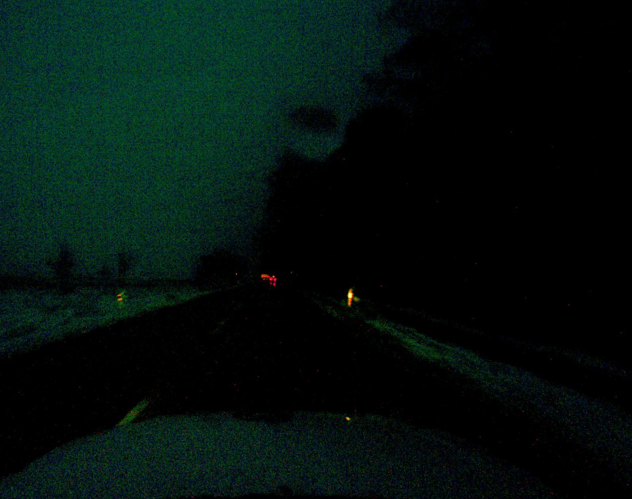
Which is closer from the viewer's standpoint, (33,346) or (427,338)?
(33,346)

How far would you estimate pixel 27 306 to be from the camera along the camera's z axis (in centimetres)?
1380

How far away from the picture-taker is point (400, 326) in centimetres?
1083

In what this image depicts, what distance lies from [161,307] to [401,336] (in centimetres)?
1112

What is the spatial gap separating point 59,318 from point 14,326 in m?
2.21

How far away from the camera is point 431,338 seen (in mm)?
9016

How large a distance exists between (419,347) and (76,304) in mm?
15537

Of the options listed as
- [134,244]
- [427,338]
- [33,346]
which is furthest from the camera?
[134,244]

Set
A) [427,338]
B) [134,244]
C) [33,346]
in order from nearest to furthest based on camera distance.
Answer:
[33,346] < [427,338] < [134,244]

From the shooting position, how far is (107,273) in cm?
1316

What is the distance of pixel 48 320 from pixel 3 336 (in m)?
2.70

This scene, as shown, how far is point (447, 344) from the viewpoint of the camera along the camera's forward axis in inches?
323

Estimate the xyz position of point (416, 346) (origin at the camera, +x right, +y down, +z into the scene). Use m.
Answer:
(1.81, 1.80, 7.22)

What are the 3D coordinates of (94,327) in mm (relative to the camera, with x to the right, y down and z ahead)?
(-6209, 2175, 9628)

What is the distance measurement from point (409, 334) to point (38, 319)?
12112mm

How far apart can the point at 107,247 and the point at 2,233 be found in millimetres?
6676

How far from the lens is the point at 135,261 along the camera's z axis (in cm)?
1394

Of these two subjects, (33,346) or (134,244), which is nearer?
(33,346)

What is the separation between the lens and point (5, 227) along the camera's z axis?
6936 mm

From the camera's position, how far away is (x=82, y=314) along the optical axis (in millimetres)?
13992

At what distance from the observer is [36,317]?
478 inches

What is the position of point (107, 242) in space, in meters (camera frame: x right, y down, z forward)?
(-8.02, -0.26, 13.41)
